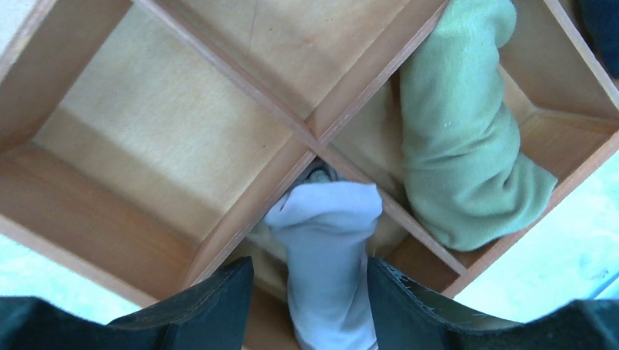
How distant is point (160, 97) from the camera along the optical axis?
145 mm

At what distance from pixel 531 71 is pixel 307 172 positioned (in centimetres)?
10.8

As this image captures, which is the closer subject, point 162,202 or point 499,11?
point 499,11

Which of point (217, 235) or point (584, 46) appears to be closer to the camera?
point (584, 46)

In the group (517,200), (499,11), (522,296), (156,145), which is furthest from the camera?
(522,296)

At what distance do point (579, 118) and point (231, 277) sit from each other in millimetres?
156

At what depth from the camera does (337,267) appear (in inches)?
5.10

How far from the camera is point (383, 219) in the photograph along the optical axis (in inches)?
6.89

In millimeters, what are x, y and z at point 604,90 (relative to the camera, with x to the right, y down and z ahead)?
(109, -31, 121)

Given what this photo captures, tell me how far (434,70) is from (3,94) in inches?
5.48

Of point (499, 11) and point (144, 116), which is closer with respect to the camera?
point (499, 11)

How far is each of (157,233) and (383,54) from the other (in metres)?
0.126

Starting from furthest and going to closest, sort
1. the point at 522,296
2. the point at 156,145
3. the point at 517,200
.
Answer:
the point at 522,296 → the point at 156,145 → the point at 517,200

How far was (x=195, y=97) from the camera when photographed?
5.76 inches

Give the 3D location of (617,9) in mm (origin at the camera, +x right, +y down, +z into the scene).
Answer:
(118, -64, 127)

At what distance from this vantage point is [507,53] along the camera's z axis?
143 millimetres

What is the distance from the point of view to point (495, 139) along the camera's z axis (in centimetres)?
12.6

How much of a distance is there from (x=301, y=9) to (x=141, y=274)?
0.413 ft

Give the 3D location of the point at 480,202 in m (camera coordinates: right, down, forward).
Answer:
(0.068, 0.011, 0.132)

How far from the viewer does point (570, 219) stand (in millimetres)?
198

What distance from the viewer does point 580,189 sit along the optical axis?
19.2 cm

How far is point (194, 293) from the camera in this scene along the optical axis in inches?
3.69

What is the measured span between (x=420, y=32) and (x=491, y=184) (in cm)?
6.6
